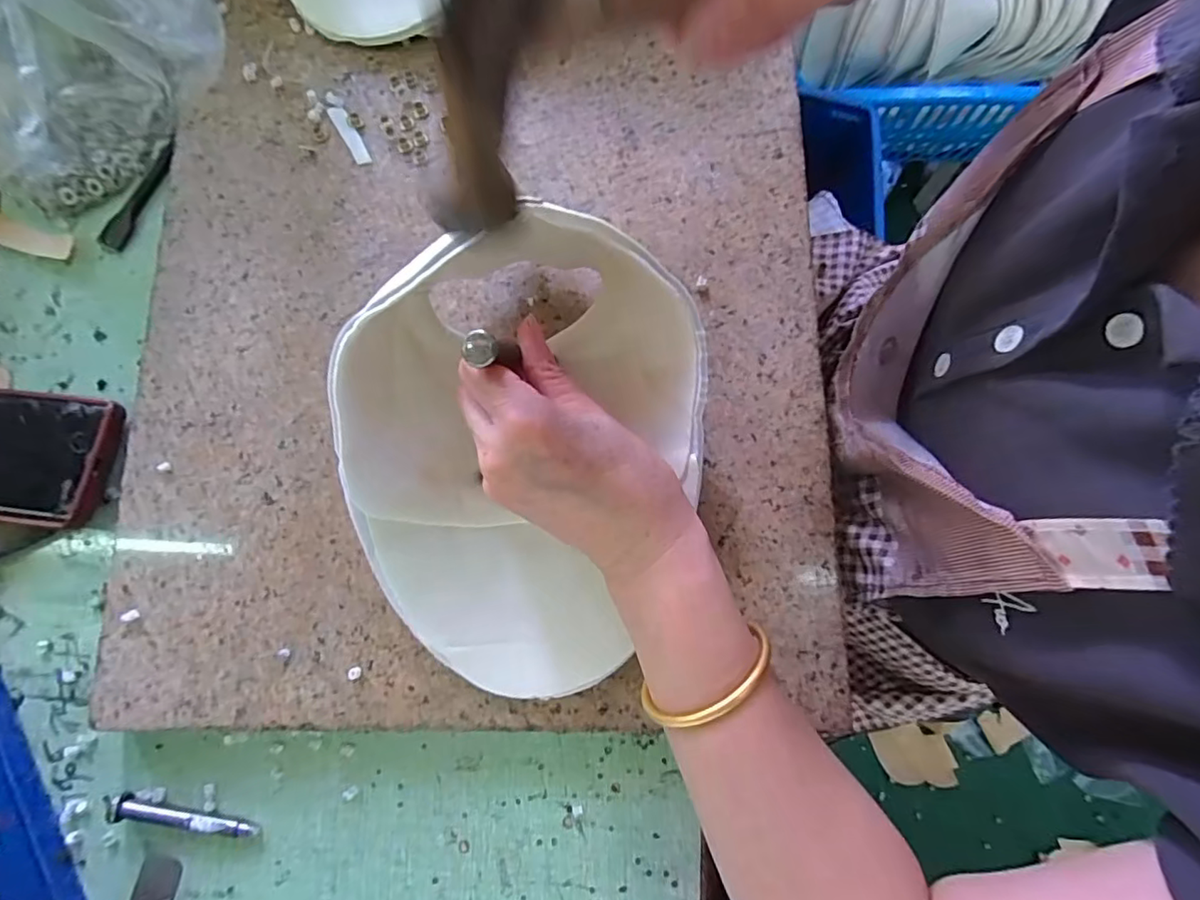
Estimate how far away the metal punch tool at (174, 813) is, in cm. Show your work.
Opposite edges: (108, 807), (259, 827)
Physical size across the view ≈ 8.1 cm
Size in the image = √((259 − 108)² + (827 − 807)²) = 152 px
Focal length ≈ 560 px
Distance from the camera = focal length × physical size ÷ size in the image = 560 × 8.1 ÷ 152 = 29.8 cm
